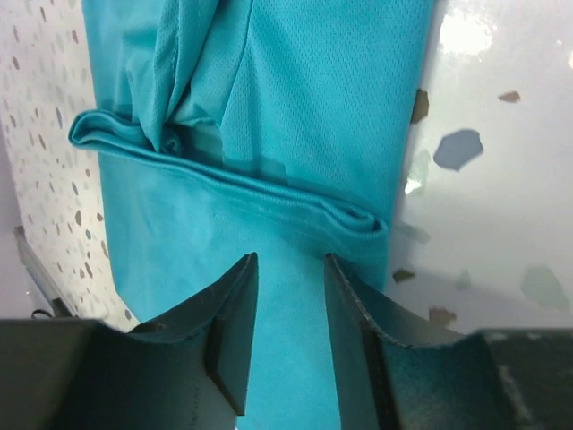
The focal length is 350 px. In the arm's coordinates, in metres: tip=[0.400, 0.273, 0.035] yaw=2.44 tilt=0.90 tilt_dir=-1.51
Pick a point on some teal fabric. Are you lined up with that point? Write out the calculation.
Teal fabric: at (247, 127)
Where the gripper would land, going straight down: (311, 253)
Gap right in the image ≈ -0.032 m
Gap up in the image ≈ 0.055 m
Image right, in the arm's axes = (cos(yaw), sin(yaw)) = (cos(2.44), sin(2.44)) = (-0.764, 0.645)
Image up, in the arm's axes = (-sin(yaw), cos(yaw)) = (-0.645, -0.764)
Move = gap right * image right + gap up * image up = -0.032 * (-0.764, 0.645) + 0.055 * (-0.645, -0.764) = (-0.011, -0.063) m
New position = tip + move = (0.400, 0.273) + (-0.011, -0.063) = (0.389, 0.210) m
Distance to move = sqrt((-0.011)^2 + (-0.063)^2) = 0.064 m
Lined up (within 0.02 m)? 0.064 >= 0.02, so no
